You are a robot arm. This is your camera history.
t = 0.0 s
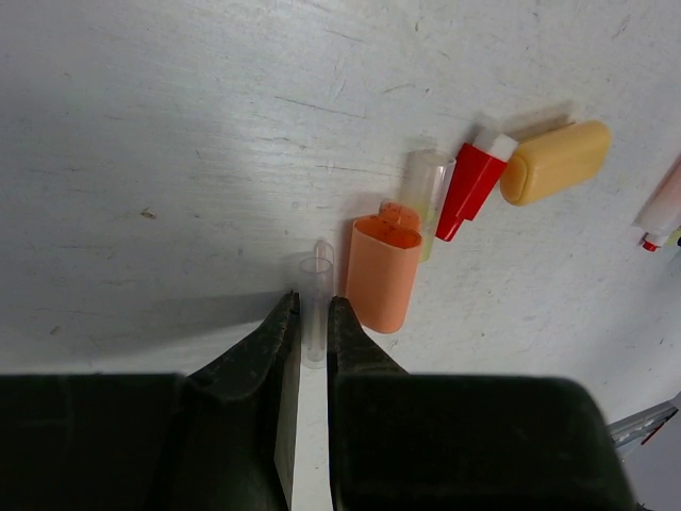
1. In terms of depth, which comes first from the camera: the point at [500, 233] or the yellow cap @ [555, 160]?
the yellow cap @ [555, 160]
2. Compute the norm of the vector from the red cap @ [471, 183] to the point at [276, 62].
approximately 77mm
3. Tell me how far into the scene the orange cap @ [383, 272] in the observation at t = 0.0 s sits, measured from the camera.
approximately 135mm
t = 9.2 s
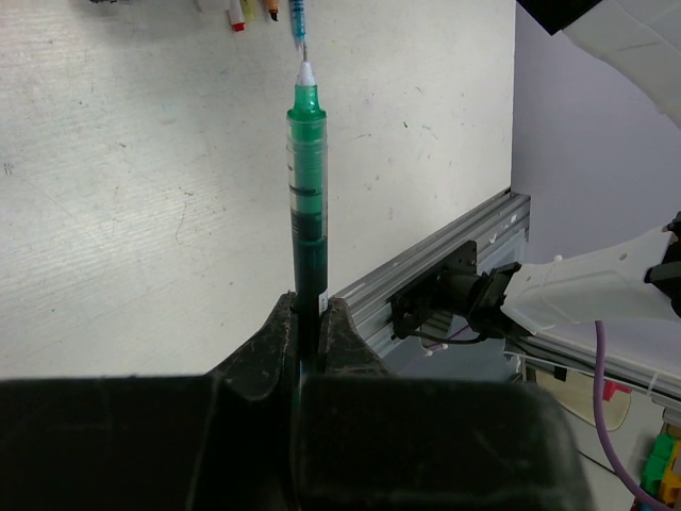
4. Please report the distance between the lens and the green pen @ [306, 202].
approximately 114mm
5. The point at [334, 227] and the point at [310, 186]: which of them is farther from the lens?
the point at [334, 227]
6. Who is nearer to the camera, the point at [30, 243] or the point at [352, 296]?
the point at [30, 243]
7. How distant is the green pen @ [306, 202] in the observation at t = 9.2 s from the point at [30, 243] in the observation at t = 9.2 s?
approximately 231mm
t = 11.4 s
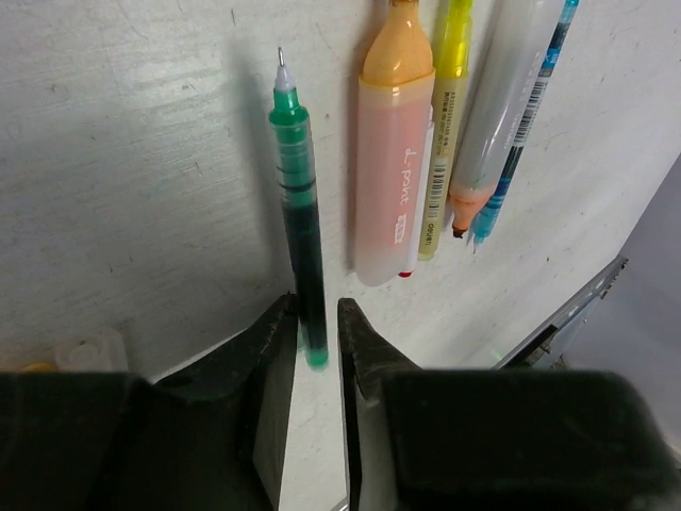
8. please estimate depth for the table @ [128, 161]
approximately 89mm
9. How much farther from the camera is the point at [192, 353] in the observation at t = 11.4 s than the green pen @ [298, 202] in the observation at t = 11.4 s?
approximately 25mm
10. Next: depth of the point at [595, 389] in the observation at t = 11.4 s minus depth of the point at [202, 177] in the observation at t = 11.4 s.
approximately -69mm
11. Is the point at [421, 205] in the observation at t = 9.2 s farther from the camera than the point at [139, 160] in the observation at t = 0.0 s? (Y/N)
Y
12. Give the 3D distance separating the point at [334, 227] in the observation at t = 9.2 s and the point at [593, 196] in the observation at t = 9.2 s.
approximately 494mm
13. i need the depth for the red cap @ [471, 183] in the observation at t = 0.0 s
approximately 142mm
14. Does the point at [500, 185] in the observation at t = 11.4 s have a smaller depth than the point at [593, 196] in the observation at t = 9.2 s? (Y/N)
Y
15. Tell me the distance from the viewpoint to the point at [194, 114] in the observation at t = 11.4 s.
approximately 93mm
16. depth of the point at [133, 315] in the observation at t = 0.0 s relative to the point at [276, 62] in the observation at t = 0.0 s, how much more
approximately 22mm
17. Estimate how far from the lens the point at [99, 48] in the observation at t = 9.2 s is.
approximately 259mm
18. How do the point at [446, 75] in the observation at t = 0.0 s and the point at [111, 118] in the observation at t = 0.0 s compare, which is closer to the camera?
the point at [111, 118] in the observation at t = 0.0 s
